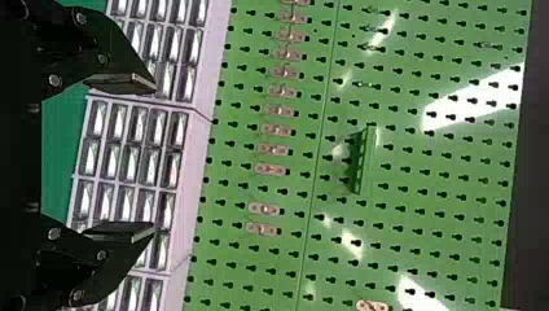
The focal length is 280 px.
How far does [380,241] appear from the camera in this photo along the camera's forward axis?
694mm

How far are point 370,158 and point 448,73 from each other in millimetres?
331

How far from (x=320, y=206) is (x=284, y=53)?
1.323 ft

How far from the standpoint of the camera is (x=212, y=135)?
71.4 centimetres

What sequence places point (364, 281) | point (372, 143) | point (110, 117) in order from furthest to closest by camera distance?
point (364, 281), point (372, 143), point (110, 117)

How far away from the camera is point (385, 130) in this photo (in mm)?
711

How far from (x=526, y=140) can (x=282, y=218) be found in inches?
28.40

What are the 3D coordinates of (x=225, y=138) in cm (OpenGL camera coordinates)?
(-12.7, 5.1, -71.4)

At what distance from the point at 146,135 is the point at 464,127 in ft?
2.474

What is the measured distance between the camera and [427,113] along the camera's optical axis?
2.348 ft

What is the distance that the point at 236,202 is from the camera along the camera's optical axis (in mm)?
703

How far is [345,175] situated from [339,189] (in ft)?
0.125

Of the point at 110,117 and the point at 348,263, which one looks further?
the point at 348,263

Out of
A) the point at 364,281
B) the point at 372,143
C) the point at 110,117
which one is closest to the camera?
the point at 110,117

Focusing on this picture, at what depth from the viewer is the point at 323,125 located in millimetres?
713

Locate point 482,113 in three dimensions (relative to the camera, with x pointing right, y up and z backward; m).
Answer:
(0.531, 0.115, -0.711)

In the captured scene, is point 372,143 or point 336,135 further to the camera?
point 336,135

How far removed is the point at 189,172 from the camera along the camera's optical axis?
0.597m

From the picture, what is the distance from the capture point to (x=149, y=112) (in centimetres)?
55.6

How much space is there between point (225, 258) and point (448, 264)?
0.554 m

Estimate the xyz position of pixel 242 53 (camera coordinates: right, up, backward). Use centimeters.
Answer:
(-8.6, 27.1, -72.7)

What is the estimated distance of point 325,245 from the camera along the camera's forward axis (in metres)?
0.696
